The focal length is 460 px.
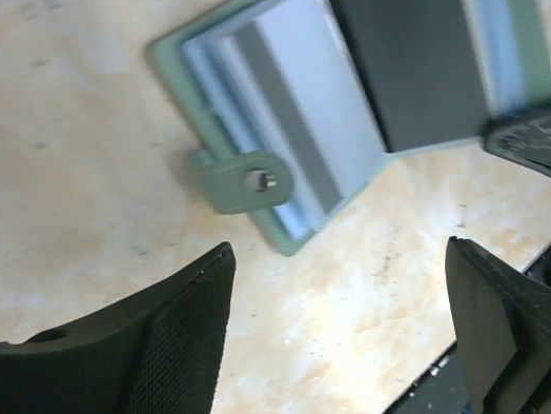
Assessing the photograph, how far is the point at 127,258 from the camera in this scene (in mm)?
182

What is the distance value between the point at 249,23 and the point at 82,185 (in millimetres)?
82

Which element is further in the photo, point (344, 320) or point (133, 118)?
point (344, 320)

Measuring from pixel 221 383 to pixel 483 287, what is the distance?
14.6 cm

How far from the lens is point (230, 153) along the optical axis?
7.22 inches

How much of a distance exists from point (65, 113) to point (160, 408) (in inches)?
4.25

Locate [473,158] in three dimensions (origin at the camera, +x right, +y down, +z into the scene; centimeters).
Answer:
(12.2, -3.0, 26.5)

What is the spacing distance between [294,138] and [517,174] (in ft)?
0.625

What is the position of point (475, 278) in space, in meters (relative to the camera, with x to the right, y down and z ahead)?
(0.053, 0.019, 0.113)

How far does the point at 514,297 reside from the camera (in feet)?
0.315

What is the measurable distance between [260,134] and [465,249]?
0.088 m

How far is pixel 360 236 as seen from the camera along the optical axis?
0.235 meters

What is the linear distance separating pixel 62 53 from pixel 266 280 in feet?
0.394

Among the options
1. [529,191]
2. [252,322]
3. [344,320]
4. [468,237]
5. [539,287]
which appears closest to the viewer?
[539,287]

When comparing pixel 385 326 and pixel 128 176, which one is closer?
pixel 128 176

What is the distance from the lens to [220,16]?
6.88 inches

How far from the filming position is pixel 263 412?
23.2 cm

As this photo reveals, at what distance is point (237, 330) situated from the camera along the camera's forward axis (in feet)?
0.699

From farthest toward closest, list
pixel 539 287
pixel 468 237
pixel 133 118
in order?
1. pixel 468 237
2. pixel 133 118
3. pixel 539 287

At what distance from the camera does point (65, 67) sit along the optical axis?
0.157 m

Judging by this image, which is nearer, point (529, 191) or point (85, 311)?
point (85, 311)

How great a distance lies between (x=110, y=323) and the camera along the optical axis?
8.7 cm

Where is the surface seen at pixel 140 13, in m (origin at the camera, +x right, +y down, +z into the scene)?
(-0.046, -0.067, 0.162)
